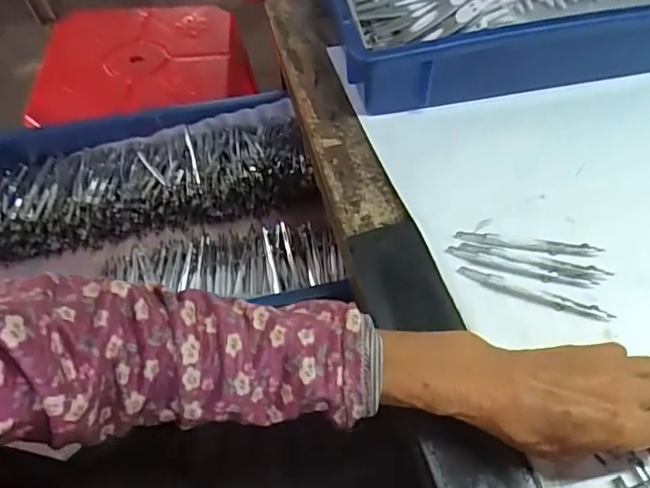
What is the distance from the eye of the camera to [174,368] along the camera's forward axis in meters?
0.280

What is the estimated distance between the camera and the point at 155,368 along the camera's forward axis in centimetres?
28.0

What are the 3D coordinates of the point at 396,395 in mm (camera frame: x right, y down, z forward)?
(38, 80, 280)

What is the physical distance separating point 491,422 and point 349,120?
30.4 centimetres

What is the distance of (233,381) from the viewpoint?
27.5 centimetres

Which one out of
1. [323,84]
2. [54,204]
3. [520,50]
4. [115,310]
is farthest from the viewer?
[54,204]

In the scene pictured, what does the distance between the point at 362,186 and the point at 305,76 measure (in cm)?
16.1

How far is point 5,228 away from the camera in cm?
61.3

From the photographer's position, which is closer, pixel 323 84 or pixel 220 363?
pixel 220 363

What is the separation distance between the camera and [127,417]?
28.6 cm

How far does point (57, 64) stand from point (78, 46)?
49mm

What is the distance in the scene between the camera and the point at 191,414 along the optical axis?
11.26 inches

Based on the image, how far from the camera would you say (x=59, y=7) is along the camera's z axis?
237.3 cm

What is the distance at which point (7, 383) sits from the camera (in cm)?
23.6

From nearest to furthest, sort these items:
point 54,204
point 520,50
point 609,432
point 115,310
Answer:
1. point 609,432
2. point 115,310
3. point 520,50
4. point 54,204

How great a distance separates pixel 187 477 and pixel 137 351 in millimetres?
158

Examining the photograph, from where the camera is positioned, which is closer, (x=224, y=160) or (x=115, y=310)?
(x=115, y=310)

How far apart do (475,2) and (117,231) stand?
454 mm

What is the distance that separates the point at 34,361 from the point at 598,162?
1.418 ft

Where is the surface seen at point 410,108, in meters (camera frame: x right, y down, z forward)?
(0.079, -0.125, 0.490)

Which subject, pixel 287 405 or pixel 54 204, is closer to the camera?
pixel 287 405

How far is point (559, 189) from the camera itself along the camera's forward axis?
43.1 cm

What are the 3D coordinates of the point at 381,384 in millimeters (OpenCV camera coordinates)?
(29, 73, 273)
